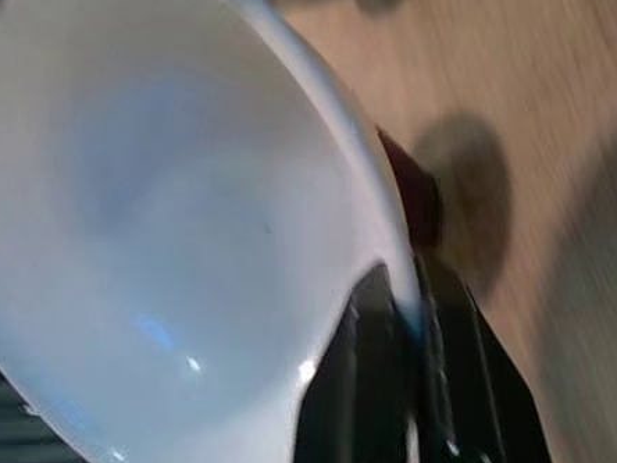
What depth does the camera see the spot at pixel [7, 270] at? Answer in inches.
6.8 in
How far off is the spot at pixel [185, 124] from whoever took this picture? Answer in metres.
0.146 m
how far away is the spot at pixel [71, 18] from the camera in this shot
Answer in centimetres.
12.7 cm
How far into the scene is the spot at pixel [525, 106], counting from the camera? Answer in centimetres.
21.3 cm
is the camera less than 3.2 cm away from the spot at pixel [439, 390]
No
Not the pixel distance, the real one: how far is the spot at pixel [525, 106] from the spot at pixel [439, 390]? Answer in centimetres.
17.1 cm
